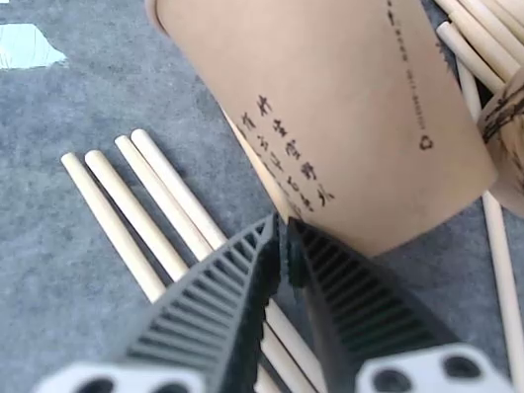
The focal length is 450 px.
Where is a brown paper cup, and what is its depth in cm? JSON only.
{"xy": [298, 18], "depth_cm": 10.1}
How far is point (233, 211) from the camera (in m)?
0.152
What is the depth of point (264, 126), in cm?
11.2
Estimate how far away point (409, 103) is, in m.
0.107
